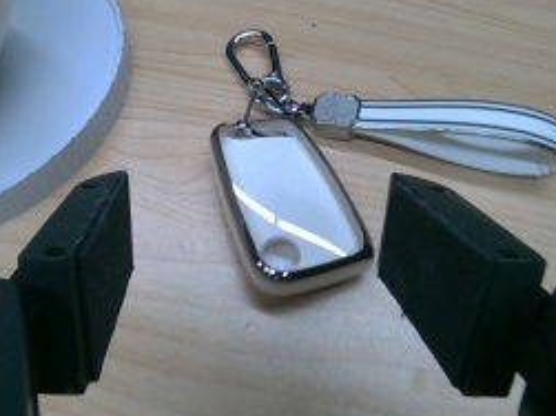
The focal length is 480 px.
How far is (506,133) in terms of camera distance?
175 millimetres

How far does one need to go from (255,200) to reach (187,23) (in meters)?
0.11

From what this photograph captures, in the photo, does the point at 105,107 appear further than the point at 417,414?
Yes

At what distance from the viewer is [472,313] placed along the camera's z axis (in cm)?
7.7

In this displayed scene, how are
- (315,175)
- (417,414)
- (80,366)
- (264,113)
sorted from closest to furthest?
(80,366) < (417,414) < (315,175) < (264,113)

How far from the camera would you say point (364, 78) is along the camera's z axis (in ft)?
0.70

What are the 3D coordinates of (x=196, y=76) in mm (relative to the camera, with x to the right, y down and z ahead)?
(-36, -58, 207)

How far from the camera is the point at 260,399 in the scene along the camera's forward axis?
144 millimetres

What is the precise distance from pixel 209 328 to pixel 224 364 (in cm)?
1.2

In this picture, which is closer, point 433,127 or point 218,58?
point 433,127

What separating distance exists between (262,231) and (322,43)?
0.360 feet

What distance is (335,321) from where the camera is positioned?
158 mm

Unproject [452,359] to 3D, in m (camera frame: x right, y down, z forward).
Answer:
(0.028, 0.024, 0.082)

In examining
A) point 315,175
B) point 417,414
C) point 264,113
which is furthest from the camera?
point 264,113

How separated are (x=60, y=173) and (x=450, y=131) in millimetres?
142

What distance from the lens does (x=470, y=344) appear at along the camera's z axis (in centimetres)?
7.8

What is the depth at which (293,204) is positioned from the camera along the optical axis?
6.38 inches

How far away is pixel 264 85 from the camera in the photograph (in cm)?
20.1

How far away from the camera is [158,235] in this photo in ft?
0.55

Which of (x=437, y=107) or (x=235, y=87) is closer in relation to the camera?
(x=437, y=107)

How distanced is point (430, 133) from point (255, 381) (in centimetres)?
10.9

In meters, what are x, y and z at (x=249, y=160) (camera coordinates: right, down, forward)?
(-0.011, -0.017, 0.169)
